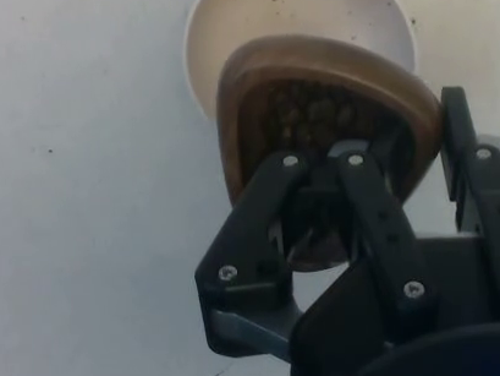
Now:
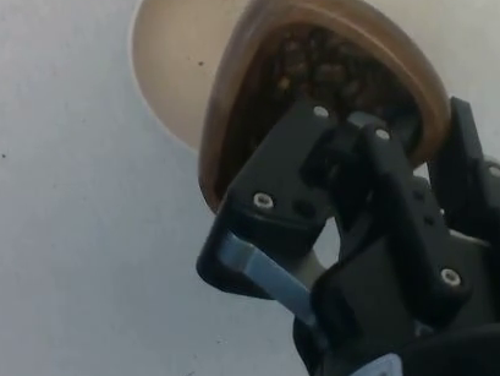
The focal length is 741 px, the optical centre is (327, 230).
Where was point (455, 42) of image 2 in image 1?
[499, 48]
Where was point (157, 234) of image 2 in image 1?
[195, 231]
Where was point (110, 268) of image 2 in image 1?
[148, 264]
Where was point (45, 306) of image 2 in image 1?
[82, 300]
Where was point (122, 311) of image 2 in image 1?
[157, 307]
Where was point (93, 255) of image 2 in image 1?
[132, 250]
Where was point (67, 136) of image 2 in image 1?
[114, 132]
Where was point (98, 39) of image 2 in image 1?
[149, 38]
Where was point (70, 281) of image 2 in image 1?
[107, 275]
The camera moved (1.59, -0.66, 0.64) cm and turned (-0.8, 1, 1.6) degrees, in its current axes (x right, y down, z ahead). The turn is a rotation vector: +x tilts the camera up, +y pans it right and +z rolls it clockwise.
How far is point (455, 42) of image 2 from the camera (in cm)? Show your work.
In image 1: (499, 48)
Lens distortion: small
Without the rotation = (499, 48) rotated by (0.8, -1, -1.6) degrees = (481, 33)
Parallax in x = 481 − 455 = 26 px
Pixels from centre = 481 − 327 = 154 px
Depth = (focal length × move right − pixels from centre × move ahead) / parallax = (741 × 1.59 − 154 × 0.64) / 26 = (1178.19 − 98.56) / 26 = 1079.63 / 26 = 41.5 cm
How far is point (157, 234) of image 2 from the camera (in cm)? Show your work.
In image 1: (195, 231)
Lens distortion: small
Without the rotation = (195, 231) rotated by (0.8, -1, -1.6) degrees = (182, 225)
Parallax in x = 182 − 157 = 25 px
Pixels from centre = 182 − 327 = -145 px
Depth = (focal length × move right − pixels from centre × move ahead) / parallax = (741 × 1.59 − (-145) × 0.64) / 25 = (1178.19 − (-92.8)) / 25 = 1270.99 / 25 = 50.8 cm
